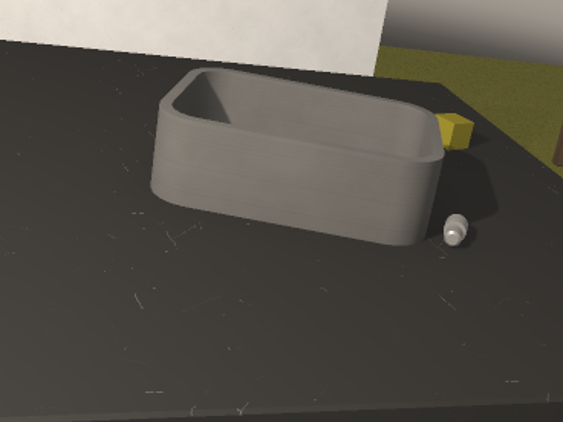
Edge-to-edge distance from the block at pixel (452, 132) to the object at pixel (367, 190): 9.9 centimeters
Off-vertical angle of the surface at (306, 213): 0°
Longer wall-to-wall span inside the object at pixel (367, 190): 18.5 centimeters
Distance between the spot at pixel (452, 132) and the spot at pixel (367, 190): 24.1 centimeters
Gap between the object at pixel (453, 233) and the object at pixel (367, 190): 1.1 centimeters
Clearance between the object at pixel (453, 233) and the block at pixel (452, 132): 18.1 centimeters
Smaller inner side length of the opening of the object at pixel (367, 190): 12.8 centimeters
